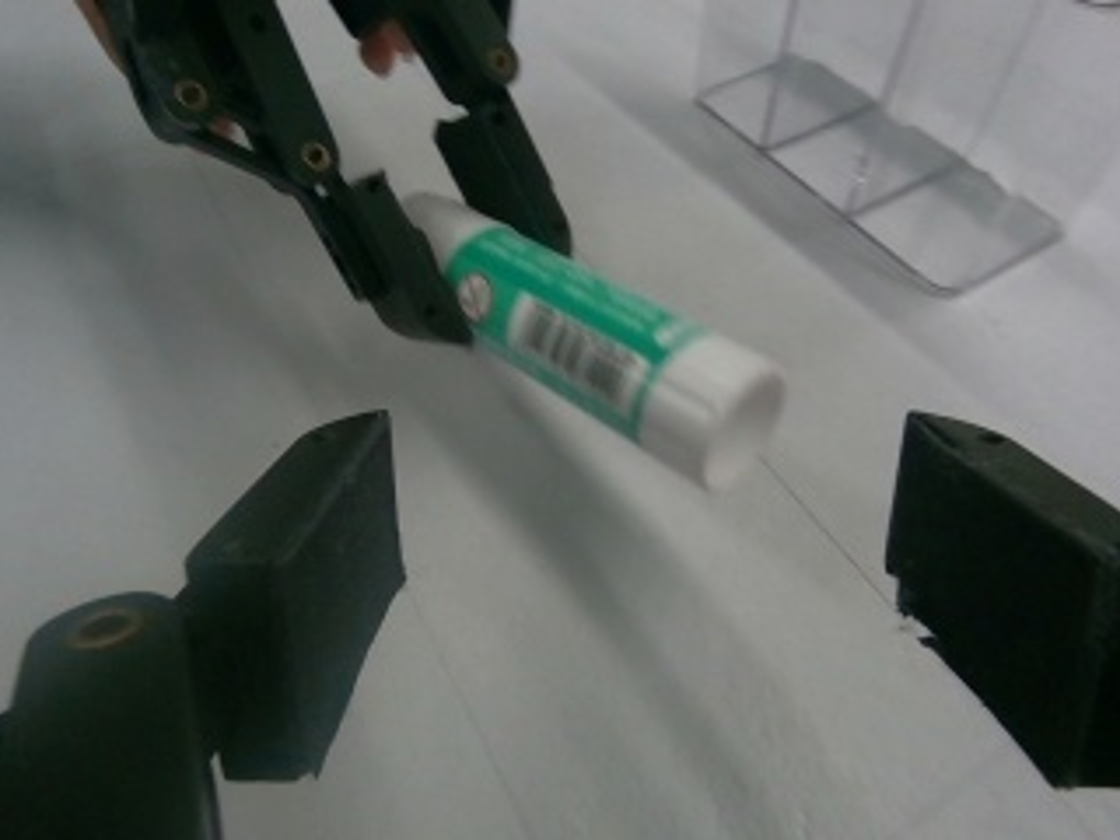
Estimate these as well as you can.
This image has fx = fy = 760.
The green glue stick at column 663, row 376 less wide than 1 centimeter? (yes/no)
no
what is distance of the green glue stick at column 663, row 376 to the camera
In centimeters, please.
13.4 centimeters
